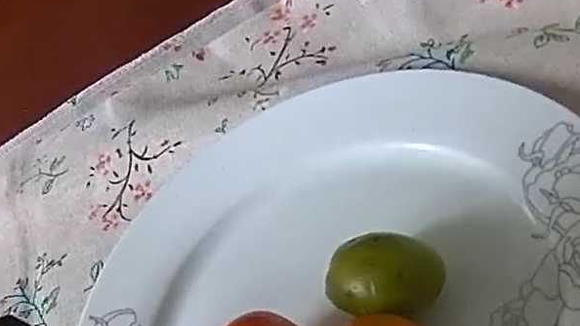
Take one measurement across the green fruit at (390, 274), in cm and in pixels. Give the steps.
Actual size ≈ 3.6 cm
Edge pixels: (325, 272), (446, 276)
Size in pixels = √((446 - 325)² + (276 - 272)²) = 121 px
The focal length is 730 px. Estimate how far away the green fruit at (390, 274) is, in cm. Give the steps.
Depth = focal length × actual size / size in pixels = 730 × 3.6 / 121 = 21.7 cm
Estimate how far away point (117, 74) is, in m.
0.37
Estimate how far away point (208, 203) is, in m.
0.28
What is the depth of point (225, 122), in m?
0.31
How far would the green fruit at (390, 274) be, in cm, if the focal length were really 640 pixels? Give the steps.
Depth = focal length × actual size / size in pixels = 640 × 3.6 / 121 = 19.0 cm
